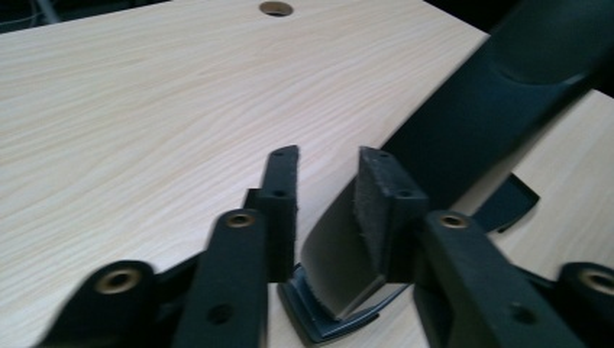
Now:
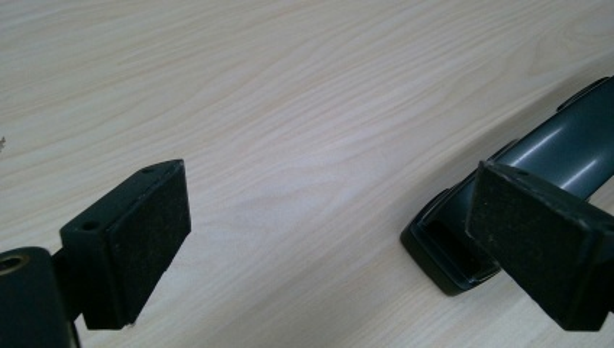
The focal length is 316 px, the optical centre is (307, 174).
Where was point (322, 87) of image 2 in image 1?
[217, 158]
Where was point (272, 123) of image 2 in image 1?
[165, 198]
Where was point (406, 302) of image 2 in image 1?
out of view
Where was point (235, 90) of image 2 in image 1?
[128, 167]
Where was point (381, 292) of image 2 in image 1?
out of view
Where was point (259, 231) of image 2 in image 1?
hidden
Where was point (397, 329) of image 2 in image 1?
out of view
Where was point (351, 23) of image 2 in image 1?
[248, 95]
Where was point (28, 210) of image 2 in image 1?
out of view
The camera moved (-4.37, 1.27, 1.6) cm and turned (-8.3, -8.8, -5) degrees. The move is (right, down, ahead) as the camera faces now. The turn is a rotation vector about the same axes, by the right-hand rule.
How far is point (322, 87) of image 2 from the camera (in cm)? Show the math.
Match in image 1: (217, 158)
Lens distortion: small
With the camera's turn undone = (217, 158) rotated by (8.3, 8.8, 5) degrees = (270, 107)
Shift in x = 270 - 322 = -52 px
Pixels from centre = 270 - 307 = -37 px
Depth = (focal length × move right - pixels from centre × move ahead) / shift = (316 × (-4.37) - (-37) × 1.6) / (-52) = (-1380.92 - (-59.2)) / (-52) = -1321.72 / (-52) = 25.4 cm
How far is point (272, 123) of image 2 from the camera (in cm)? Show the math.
Match in image 1: (165, 198)
Lens distortion: small
With the camera's turn undone = (165, 198) rotated by (8.3, 8.8, 5) degrees = (220, 142)
Shift in x = 220 - 272 = -52 px
Pixels from centre = 220 - 307 = -87 px
Depth = (focal length × move right - pixels from centre × move ahead) / shift = (316 × (-4.37) - (-87) × 1.6) / (-52) = (-1380.92 - (-139.2)) / (-52) = -1241.72 / (-52) = 23.9 cm
